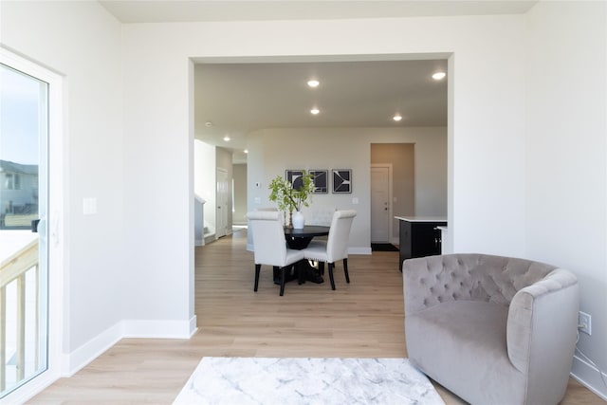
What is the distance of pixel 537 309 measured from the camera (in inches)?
55.2

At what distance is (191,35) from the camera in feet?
8.21

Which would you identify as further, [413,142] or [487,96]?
[413,142]

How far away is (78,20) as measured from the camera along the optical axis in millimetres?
2059

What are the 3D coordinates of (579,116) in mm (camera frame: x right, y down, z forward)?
(1704, -534, 1894)

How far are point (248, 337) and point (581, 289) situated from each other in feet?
7.59

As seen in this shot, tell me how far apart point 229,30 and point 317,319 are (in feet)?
8.60

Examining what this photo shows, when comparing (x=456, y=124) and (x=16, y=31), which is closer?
(x=16, y=31)

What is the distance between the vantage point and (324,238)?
18.5 ft

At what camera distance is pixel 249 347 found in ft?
7.62

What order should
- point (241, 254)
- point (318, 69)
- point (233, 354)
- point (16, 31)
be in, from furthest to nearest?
point (241, 254)
point (318, 69)
point (233, 354)
point (16, 31)

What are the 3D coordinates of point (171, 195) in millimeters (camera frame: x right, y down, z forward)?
(-1080, -54, 2500)

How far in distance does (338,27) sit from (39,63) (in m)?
2.03

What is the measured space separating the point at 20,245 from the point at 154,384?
44.4 inches

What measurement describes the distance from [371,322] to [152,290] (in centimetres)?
191

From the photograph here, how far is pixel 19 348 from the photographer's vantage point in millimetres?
1769

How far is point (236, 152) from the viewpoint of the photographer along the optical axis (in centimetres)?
978

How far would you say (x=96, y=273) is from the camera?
2.24 metres

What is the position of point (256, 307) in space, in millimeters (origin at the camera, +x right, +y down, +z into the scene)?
(-486, 1089, 3168)

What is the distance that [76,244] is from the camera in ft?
6.76

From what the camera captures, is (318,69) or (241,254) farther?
(241,254)

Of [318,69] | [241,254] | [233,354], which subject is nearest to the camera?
[233,354]

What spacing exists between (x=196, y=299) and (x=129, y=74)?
2.34m
